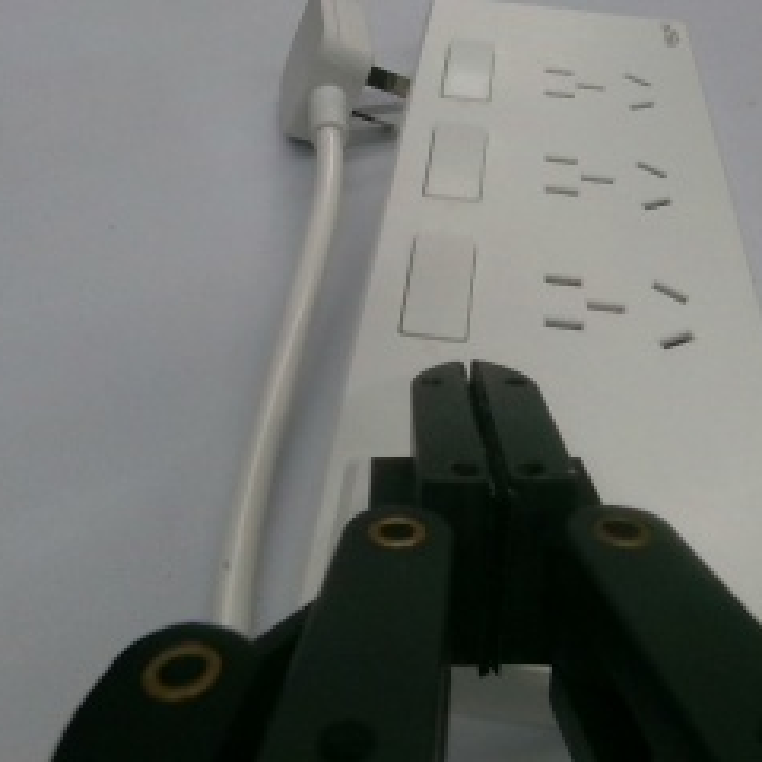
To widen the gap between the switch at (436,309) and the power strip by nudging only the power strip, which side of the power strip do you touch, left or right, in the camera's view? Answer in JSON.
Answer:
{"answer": "left"}
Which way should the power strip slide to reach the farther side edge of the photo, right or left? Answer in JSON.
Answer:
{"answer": "left"}
